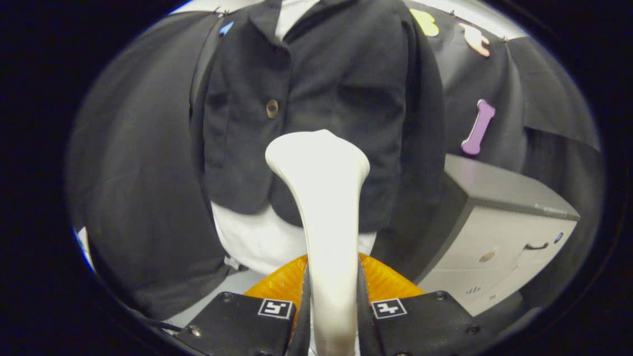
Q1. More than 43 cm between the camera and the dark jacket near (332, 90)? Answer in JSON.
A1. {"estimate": false}

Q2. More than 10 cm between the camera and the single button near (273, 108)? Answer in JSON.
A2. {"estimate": true}

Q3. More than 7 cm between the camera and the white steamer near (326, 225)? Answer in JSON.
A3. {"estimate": true}

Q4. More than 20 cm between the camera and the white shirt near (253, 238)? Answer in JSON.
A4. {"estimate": true}

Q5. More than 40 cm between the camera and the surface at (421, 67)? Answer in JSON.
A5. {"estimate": false}

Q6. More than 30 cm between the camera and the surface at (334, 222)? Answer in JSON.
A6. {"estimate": false}

